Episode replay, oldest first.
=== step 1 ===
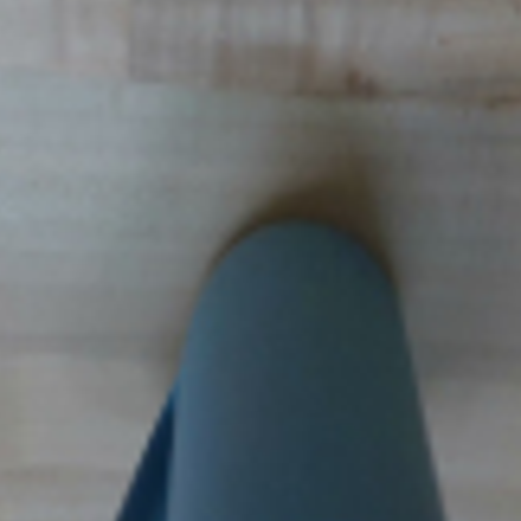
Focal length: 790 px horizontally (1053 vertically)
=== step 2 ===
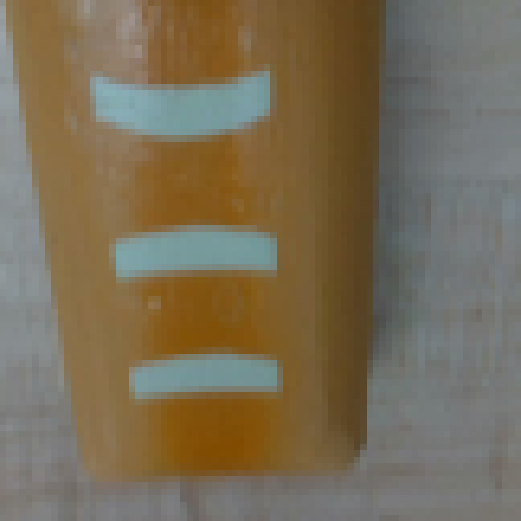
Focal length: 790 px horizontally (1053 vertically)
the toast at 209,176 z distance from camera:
9.1 cm.
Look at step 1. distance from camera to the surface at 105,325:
25.2 cm.
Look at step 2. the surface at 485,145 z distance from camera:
11.6 cm.
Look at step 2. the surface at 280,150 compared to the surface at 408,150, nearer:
The surface at 280,150.
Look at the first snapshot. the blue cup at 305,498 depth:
16.5 cm.
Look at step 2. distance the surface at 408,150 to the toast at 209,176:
3.8 cm.
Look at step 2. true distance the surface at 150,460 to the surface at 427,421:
5.2 cm.
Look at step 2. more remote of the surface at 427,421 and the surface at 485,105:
The surface at 427,421.
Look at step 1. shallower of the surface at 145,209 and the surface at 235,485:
The surface at 235,485.
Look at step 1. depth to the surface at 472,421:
26.9 cm.
